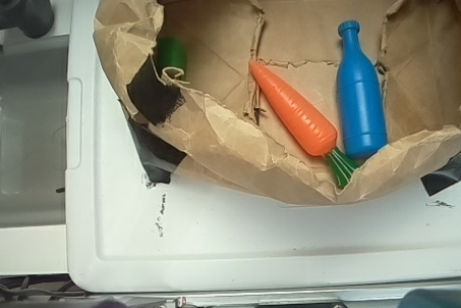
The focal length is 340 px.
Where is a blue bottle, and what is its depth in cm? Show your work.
Position in the image: (357, 81)
Edges: (337, 92), (379, 86)
Apparent size = √((379 - 337)² + (92 - 86)²) = 42 px
Real size ≈ 3.1 cm
Depth = focal length · real size / apparent size = 340 · 3.1 / 42 = 25.1 cm
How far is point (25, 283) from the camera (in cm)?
30.1
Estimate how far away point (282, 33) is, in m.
0.290
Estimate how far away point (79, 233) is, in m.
0.285
